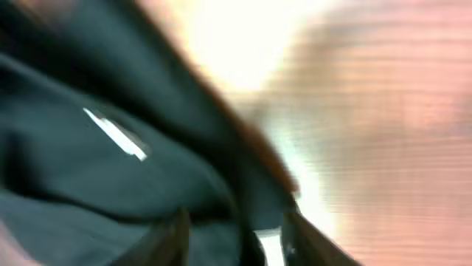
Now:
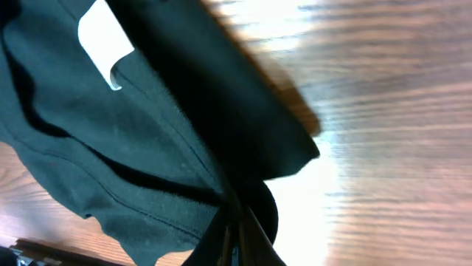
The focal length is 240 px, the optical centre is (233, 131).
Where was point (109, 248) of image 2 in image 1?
out of view
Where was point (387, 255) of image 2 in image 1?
out of view
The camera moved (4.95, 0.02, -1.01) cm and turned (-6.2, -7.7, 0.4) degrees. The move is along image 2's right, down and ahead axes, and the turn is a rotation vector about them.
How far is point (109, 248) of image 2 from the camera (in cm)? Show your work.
Match in image 1: out of view, so can't triangulate
Depth by eye: about 38.7 cm
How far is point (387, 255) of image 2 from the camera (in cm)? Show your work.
Match in image 1: out of view, so can't triangulate
Depth by eye: about 19.8 cm
